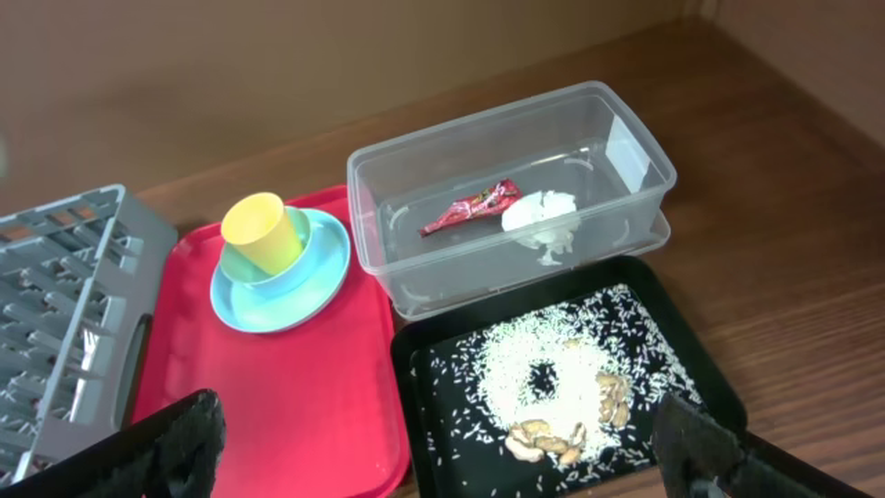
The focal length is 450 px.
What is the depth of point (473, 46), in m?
0.683
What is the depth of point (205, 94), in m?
0.651
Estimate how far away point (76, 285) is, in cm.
61.6
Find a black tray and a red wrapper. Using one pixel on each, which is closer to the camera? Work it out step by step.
Black tray: pixel (625, 270), depth ≈ 46.3 cm
Red wrapper: pixel (490, 202), depth ≈ 55.3 cm
Comparison: 46.3 < 55.3
Closer to the camera: black tray
